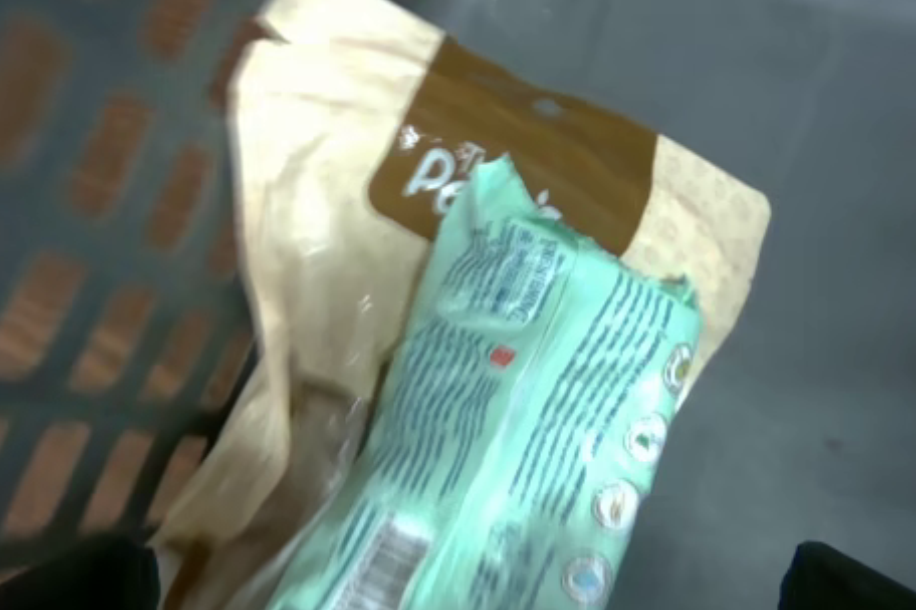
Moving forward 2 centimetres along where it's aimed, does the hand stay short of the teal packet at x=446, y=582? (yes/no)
yes

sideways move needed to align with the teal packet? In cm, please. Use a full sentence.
For the fingers to line up with the teal packet, the hand should shift 0.2 centimetres left.

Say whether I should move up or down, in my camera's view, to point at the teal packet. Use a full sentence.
From the wrist cam's viewpoint, getting the tool on the teal packet means going down.

